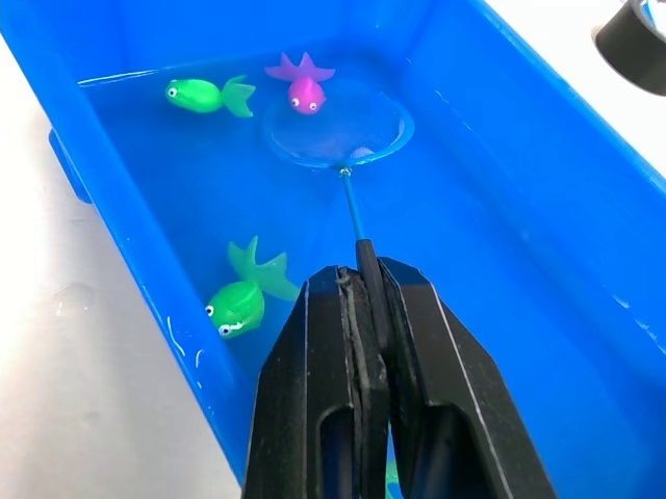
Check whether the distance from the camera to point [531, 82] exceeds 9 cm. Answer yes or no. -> yes
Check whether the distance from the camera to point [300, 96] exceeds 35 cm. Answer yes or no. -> no
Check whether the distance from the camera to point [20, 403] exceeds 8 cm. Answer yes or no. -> yes
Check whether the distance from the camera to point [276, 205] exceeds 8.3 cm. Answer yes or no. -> yes
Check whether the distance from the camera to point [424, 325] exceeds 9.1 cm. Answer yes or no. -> no
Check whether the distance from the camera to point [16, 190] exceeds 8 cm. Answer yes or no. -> yes
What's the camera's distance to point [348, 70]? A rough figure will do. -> 22 cm
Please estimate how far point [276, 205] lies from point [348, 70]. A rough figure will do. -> 9 cm
